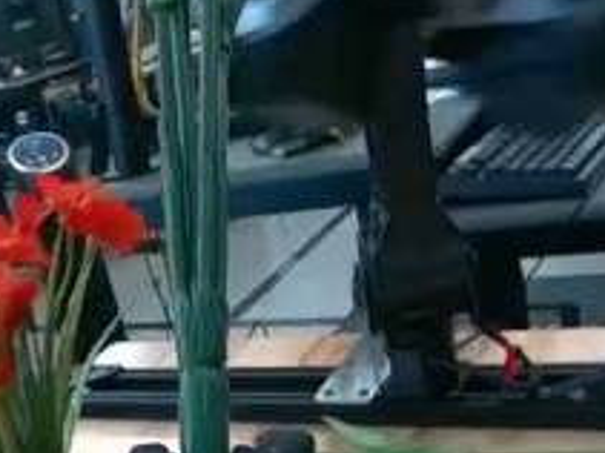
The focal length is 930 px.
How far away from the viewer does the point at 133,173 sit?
1.24 m

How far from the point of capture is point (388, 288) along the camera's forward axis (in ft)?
2.35

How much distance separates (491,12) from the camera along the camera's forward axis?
0.25 metres

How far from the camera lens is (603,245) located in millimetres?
1011

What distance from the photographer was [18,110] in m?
4.49

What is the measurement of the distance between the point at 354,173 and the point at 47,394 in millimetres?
741

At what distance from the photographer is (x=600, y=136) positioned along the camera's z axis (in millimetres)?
1139

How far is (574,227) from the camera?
39.55 inches

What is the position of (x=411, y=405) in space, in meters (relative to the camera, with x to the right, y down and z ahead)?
(0.083, 0.143, 0.752)

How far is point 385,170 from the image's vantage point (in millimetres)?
692

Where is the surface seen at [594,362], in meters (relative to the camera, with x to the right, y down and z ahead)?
(0.224, 0.110, 0.776)

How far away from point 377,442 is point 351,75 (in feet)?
1.72

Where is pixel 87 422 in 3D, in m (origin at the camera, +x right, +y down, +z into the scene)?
(-0.209, 0.191, 0.874)

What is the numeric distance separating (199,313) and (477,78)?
0.17 metres

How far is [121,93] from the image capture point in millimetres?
1215

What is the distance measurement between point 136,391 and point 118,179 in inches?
17.40
